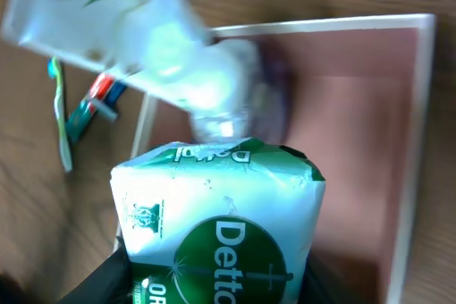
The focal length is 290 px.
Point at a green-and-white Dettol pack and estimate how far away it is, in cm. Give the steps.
Location: (217, 200)
Opposite edges: (122, 229), (313, 229)
Apparent span = 313 - 122 = 191 px
True span ≈ 4.8 cm
Depth = focal length × true span / apparent span = 290 × 4.8 / 191 = 7.3 cm
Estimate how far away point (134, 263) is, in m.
0.077
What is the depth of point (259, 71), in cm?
19.6
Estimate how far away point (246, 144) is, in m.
0.084
